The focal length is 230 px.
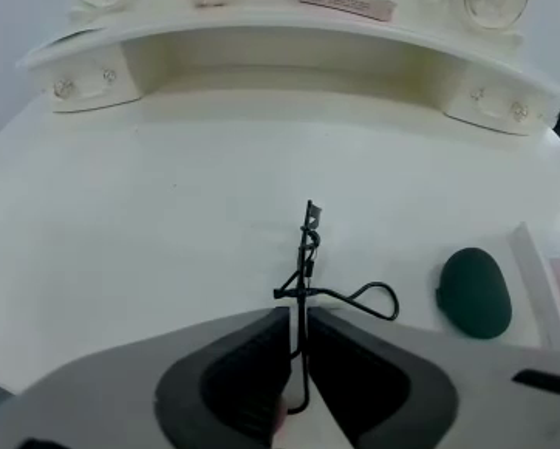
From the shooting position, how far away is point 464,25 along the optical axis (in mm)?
197

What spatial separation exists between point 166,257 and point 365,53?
345 millimetres

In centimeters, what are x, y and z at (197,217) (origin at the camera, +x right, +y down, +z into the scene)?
(-5.5, -0.4, 15.3)

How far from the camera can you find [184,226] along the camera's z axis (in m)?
0.15

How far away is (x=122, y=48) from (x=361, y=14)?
0.841ft

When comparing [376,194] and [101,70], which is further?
[101,70]

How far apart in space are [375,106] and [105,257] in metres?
0.29

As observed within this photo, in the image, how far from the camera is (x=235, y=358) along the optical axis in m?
0.07

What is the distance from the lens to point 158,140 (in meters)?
0.20

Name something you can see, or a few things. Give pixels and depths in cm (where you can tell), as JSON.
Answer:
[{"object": "dark green oval puff", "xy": [472, 291], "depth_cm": 10.7}, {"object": "flat white packet", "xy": [557, 284]}, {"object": "thin black wire eyelash curler", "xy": [307, 267]}]

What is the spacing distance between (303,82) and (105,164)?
242 millimetres

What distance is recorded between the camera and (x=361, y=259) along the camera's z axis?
136 mm

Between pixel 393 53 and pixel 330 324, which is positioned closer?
pixel 330 324

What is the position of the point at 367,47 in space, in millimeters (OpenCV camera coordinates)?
(119, -245, 255)

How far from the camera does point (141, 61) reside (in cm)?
22.2

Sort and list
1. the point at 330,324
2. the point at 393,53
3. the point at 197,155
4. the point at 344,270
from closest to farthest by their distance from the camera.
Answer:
the point at 330,324 → the point at 344,270 → the point at 197,155 → the point at 393,53

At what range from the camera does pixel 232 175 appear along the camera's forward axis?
0.17 m

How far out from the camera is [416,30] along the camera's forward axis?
0.523ft
